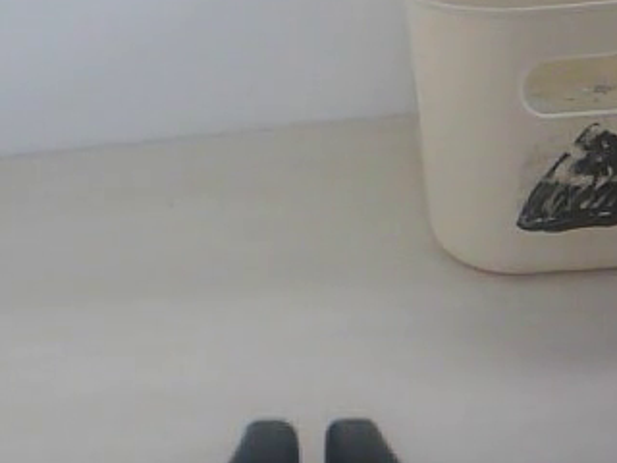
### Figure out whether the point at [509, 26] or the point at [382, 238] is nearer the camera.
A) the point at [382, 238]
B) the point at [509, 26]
B) the point at [509, 26]

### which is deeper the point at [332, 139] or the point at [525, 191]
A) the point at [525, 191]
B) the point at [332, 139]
B) the point at [332, 139]

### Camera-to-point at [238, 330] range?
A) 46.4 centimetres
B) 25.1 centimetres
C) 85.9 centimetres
A) 46.4 centimetres

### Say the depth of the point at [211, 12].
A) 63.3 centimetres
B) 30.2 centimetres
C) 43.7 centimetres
A) 63.3 centimetres

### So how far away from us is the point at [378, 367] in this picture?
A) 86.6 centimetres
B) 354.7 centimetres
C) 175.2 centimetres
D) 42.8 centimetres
D) 42.8 centimetres

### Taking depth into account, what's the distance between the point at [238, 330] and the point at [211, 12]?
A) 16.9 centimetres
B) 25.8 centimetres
B) 25.8 centimetres

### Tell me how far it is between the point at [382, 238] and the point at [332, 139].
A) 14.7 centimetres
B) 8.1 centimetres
A) 14.7 centimetres

